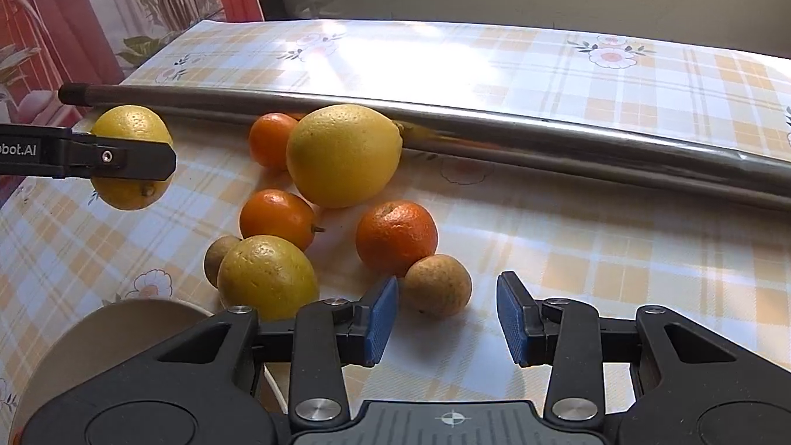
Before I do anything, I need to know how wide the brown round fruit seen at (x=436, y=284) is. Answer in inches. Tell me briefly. 1.1 in
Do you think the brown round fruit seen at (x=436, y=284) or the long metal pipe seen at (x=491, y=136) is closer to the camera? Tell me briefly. The brown round fruit, I think.
